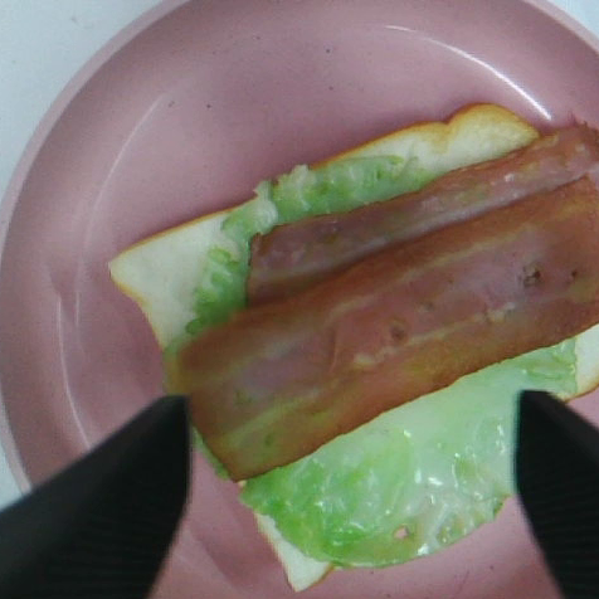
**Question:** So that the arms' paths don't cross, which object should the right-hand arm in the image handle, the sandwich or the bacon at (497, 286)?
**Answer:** the bacon

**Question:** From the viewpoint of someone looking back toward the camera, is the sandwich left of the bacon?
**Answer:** no

